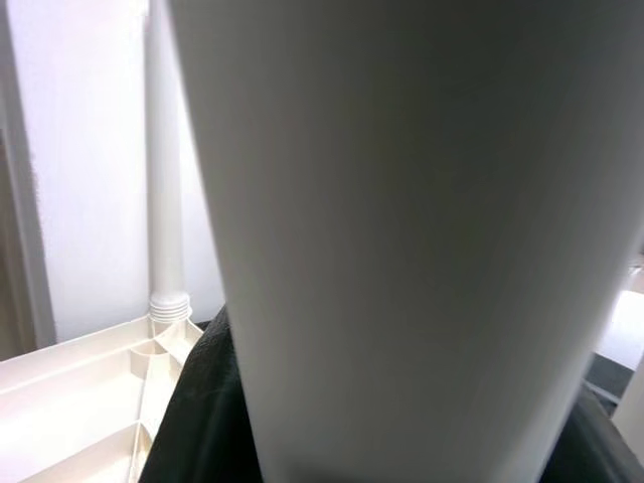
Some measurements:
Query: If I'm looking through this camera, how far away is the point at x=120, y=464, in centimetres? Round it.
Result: ~34 centimetres
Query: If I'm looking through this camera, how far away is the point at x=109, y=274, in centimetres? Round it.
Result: ~47 centimetres
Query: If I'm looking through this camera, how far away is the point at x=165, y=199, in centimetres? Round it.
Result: ~48 centimetres
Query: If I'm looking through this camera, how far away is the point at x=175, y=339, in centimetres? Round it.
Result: ~48 centimetres
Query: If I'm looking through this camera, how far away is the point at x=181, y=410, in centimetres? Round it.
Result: ~6 centimetres
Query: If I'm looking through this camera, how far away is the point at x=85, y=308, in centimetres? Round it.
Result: ~46 centimetres
